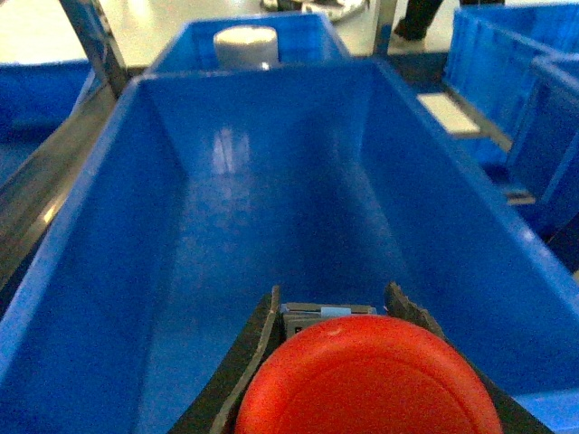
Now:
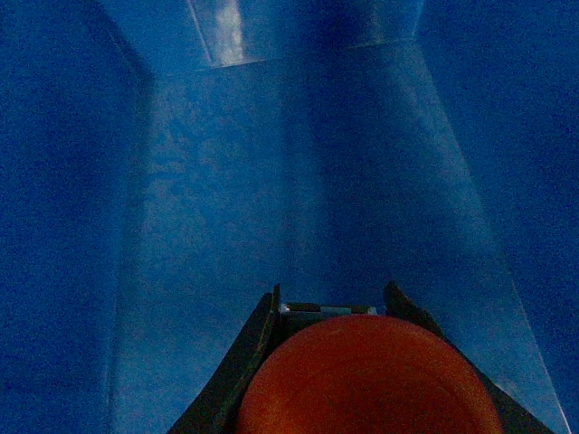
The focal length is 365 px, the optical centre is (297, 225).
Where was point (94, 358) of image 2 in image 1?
[139, 333]
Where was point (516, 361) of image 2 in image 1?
hidden
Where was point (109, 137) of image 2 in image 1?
[160, 205]
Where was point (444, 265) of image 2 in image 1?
[376, 284]
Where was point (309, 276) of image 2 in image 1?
[288, 290]
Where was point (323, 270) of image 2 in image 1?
[297, 287]
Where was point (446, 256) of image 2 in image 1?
[377, 279]
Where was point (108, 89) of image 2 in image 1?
[163, 178]
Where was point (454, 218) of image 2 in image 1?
[383, 258]
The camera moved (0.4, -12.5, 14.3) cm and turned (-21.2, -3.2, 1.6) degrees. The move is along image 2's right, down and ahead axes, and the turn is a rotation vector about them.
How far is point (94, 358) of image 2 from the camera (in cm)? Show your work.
Same point in image 1: (139, 333)
Lens distortion: small
Without the rotation = (139, 333) rotated by (21.2, 3.2, -1.6) degrees = (169, 198)
Disparity in y = 198 - 358 = -160 px
Pixels from centre = 198 - 225 = -27 px
Depth = (focal length × move down - pixels from centre × move ahead) / disparity = (365 × (-12.5) - (-27) × 14.3) / (-160) = (-4562.5 - (-386.1)) / (-160) = -4176.4 / (-160) = 26.1 cm
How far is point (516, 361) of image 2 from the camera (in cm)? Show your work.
Same point in image 1: hidden, so can't triangulate
Estimated depth ≈ 25.0 cm
